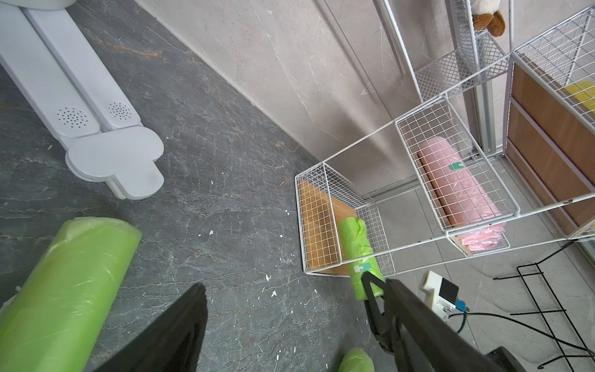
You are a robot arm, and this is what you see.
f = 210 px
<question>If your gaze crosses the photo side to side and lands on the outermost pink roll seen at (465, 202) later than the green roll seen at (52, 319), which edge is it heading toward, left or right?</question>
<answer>right</answer>
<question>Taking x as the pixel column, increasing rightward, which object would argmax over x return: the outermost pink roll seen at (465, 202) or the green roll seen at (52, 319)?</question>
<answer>the outermost pink roll</answer>
